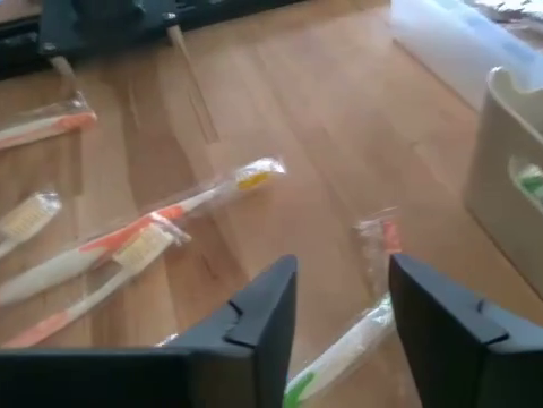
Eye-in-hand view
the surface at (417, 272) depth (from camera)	8.7 cm
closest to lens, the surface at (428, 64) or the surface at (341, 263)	the surface at (341, 263)
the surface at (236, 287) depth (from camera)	20.6 cm
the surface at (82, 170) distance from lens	28.0 cm
